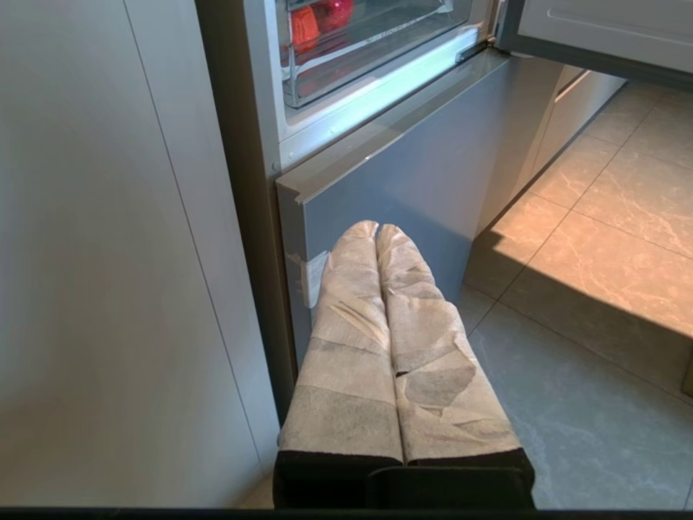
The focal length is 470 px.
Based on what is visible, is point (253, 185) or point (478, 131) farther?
point (478, 131)

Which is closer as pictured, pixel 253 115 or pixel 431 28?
pixel 253 115

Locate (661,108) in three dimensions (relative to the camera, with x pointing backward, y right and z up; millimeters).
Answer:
(-2384, 1537, 741)

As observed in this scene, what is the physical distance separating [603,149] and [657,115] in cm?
47.7

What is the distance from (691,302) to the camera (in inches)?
60.23

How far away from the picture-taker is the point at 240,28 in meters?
0.450

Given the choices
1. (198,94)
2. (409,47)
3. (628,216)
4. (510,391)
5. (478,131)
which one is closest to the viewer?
(198,94)

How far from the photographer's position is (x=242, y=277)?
2.179ft

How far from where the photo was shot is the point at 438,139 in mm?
781

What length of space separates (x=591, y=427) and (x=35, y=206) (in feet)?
4.261

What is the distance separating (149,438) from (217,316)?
0.679 feet

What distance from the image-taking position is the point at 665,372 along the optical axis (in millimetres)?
1342

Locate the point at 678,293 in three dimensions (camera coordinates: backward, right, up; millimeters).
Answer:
(-1558, 1063, -108)

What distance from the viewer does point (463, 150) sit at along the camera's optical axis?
895 millimetres

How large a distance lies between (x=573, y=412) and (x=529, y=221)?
75.9 centimetres

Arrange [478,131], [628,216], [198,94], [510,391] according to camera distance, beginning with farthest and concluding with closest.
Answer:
[628,216], [510,391], [478,131], [198,94]

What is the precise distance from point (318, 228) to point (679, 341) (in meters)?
1.333

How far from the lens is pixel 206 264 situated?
58.8cm

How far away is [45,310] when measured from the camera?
1.446 ft

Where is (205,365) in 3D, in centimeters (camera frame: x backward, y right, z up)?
(-69.2, -21.1, -15.5)

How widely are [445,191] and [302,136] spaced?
0.399 metres

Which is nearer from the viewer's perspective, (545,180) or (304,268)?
(304,268)

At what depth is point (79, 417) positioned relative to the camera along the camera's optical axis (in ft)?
1.782
